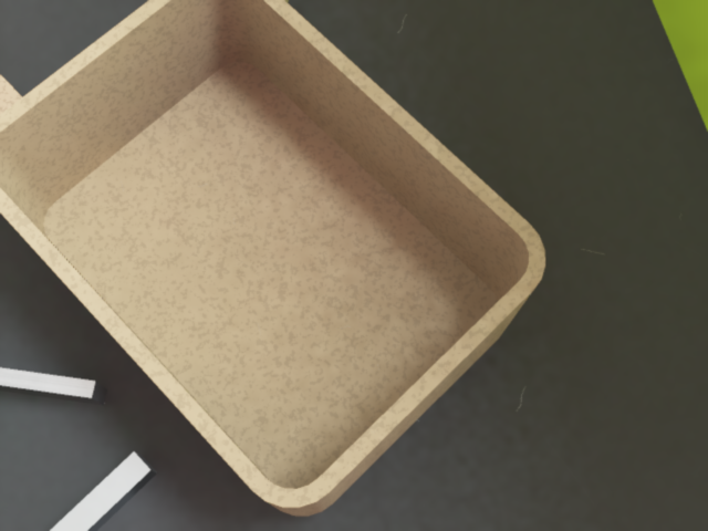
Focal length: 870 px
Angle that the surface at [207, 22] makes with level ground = 90 deg
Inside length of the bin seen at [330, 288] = 22 cm
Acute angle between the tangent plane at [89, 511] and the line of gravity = 90 deg
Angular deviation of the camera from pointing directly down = 18 deg
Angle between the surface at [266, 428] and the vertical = 90 deg
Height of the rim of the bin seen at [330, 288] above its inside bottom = 8 cm
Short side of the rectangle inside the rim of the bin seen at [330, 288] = 15 cm
